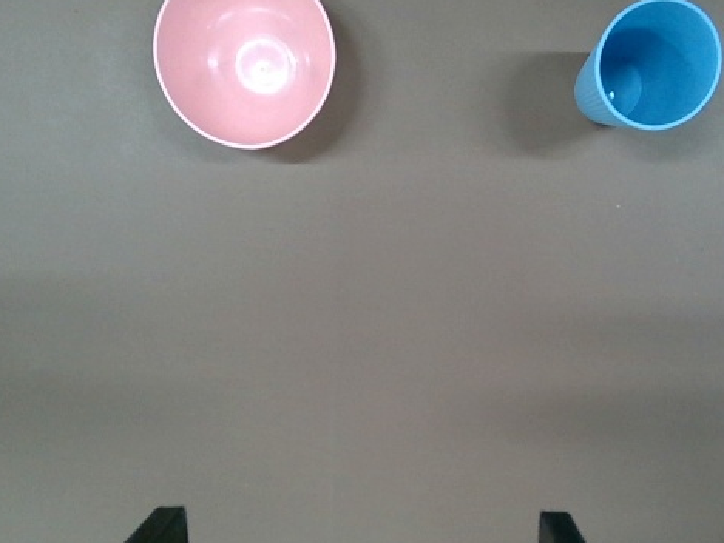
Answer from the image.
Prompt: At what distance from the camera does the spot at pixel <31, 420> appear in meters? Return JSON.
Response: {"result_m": 0.580}

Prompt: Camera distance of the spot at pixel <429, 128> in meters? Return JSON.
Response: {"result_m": 0.507}

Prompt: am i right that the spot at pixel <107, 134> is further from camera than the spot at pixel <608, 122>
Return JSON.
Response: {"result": true}

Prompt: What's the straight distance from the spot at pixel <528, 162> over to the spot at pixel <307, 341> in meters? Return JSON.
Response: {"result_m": 0.249}

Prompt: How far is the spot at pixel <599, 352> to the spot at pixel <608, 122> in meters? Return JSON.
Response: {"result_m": 0.201}

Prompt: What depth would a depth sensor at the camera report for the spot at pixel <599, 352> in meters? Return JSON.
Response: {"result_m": 0.520}

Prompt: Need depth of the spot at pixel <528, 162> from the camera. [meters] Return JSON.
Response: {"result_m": 0.503}

